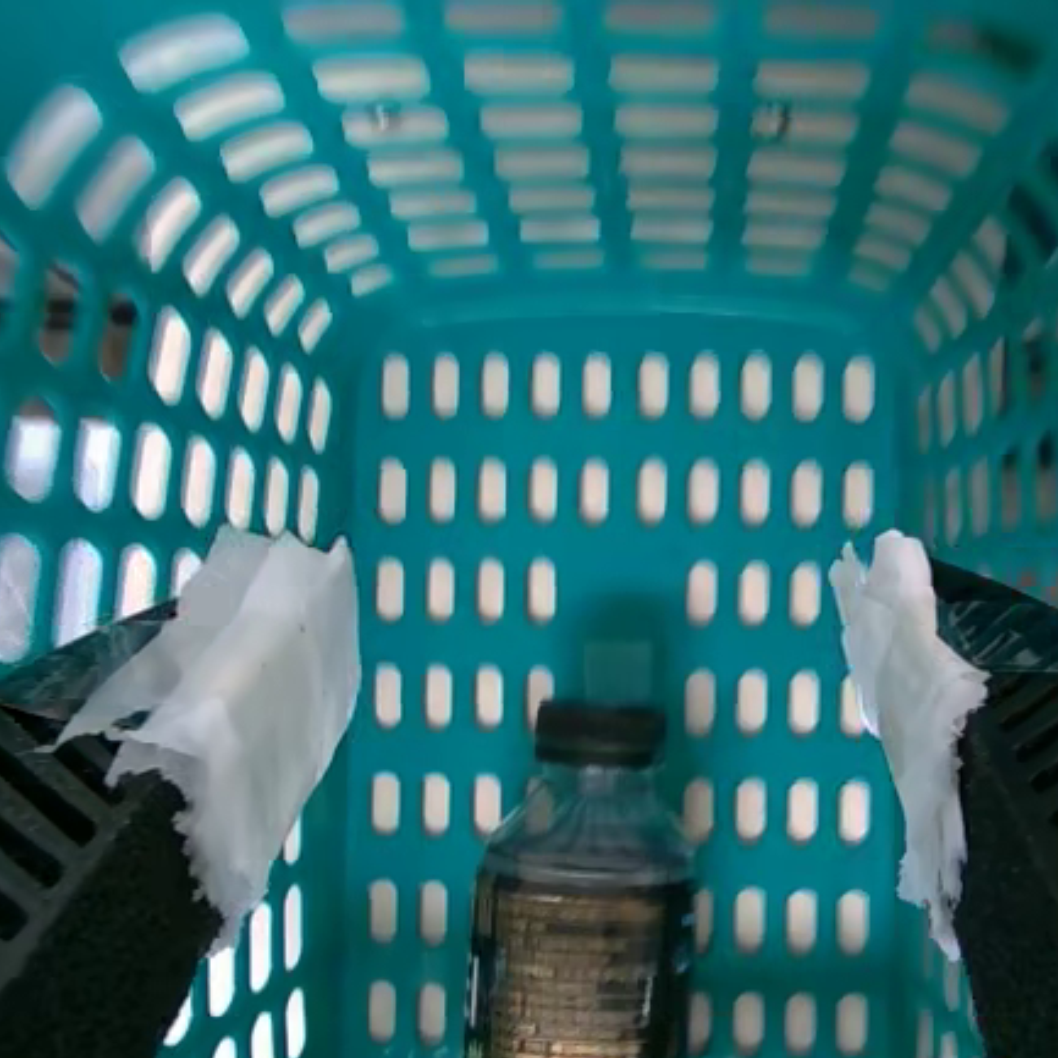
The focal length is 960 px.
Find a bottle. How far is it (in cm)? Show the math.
Position in the image: (582, 978)
Edges: (472, 932), (689, 946)
Size in the image = √((689 − 472)² + (946 − 932)²) = 217 px
Actual size ≈ 6.2 cm
Distance = focal length × actual size / size in the image = 960 × 6.2 / 217 = 27.4 cm
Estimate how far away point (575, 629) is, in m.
0.33
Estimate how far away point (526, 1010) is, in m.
0.26
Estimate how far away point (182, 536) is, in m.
0.25
